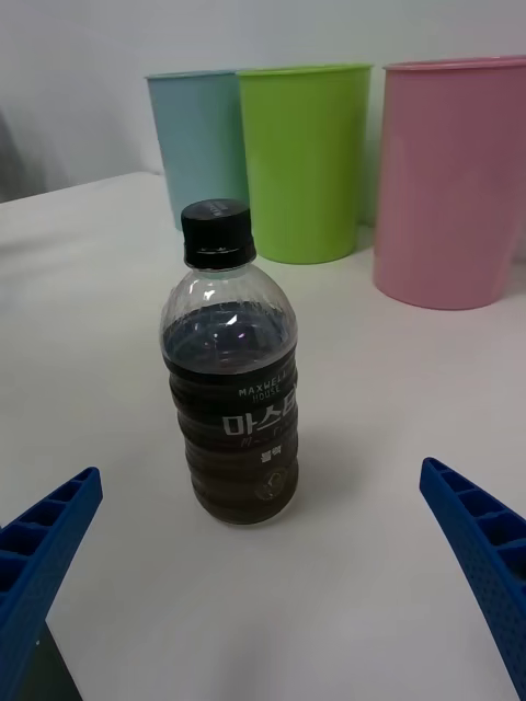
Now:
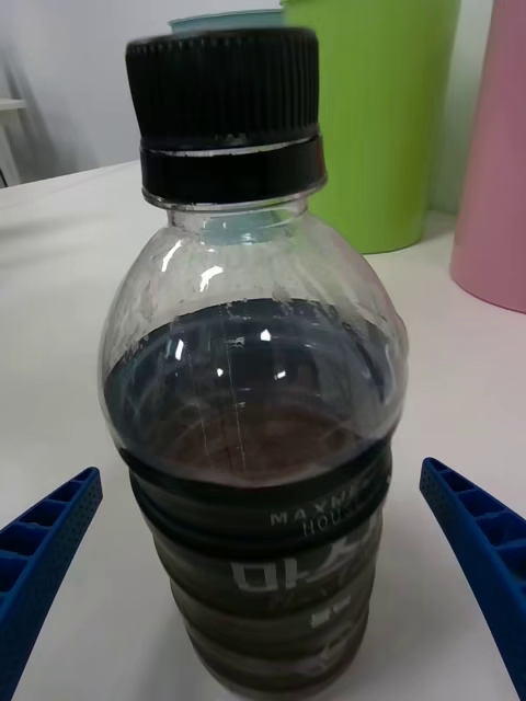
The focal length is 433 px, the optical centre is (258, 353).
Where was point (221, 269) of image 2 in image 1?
[216, 290]
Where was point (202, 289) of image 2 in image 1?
[209, 298]
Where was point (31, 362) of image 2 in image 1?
[55, 354]
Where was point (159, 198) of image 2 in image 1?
[192, 265]
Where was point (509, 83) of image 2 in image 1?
[395, 149]
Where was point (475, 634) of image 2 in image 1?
[358, 488]
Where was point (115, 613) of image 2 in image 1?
[148, 495]
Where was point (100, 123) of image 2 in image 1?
[70, 140]
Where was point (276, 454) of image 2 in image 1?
[240, 361]
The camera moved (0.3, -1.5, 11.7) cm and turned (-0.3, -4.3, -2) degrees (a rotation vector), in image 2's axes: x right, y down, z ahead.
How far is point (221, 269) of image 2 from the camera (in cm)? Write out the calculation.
In image 1: (216, 290)
Lens distortion: small
With the camera's turn undone = (216, 290) rotated by (0.3, 4.3, 2) degrees = (251, 287)
Shift in x = 251 − 221 = 30 px
Pixels from centre = 251 − 258 = -7 px
Depth = (focal length × move right − pixels from centre × move ahead) / shift = (433 × 0.3 − (-7) × 11.7) / 30 = (129.9 − (-81.9)) / 30 = 211.8 / 30 = 7.1 cm
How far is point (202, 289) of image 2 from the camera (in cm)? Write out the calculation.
In image 1: (209, 298)
Lens distortion: small
With the camera's turn undone = (209, 298) rotated by (0.3, 4.3, 2) degrees = (244, 295)
Shift in x = 244 − 202 = 42 px
Pixels from centre = 244 − 258 = -14 px
Depth = (focal length × move right − pixels from centre × move ahead) / shift = (433 × 0.3 − (-14) × 11.7) / 42 = (129.9 − (-163.8)) / 42 = 293.7 / 42 = 7.0 cm
